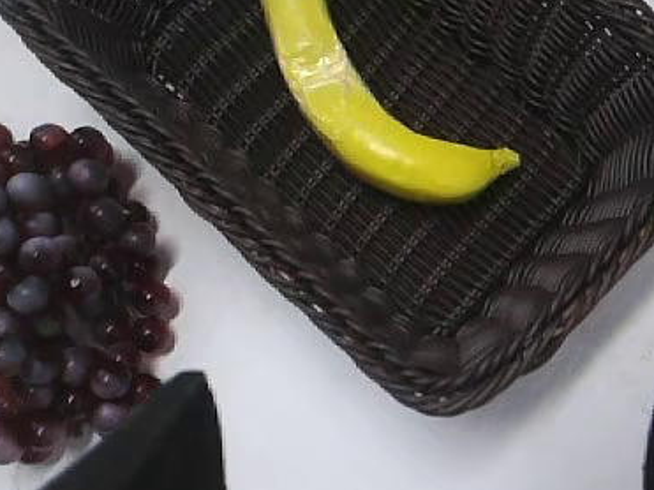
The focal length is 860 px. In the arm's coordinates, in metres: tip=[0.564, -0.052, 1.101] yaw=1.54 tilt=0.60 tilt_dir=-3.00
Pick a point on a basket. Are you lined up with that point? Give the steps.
Basket: at (619, 168)
Spot straight below the gripper: (501, 414)
Error right in the picture ≈ 0.058 m
Error up in the picture ≈ 0.110 m
Picture right, in the arm's axes = (cos(yaw), sin(yaw)) = (cos(1.54), sin(1.54)) = (0.031, 1.000)
Picture up, in the arm's axes = (-sin(yaw), cos(yaw)) = (-1.000, 0.031)
Move = error right × picture right + error up × picture up = 0.058 × (0.031, 1.000) + 0.110 × (-1.000, 0.031) = (-0.108, 0.061) m
New position = tip + move = (0.564, -0.052) + (-0.108, 0.061) = (0.456, 0.009) m
Length of the move = √((-0.108)² + 0.061²) = 0.124 m
Lined up (within 0.02 m)? 0.124 ≥ 0.02, so no
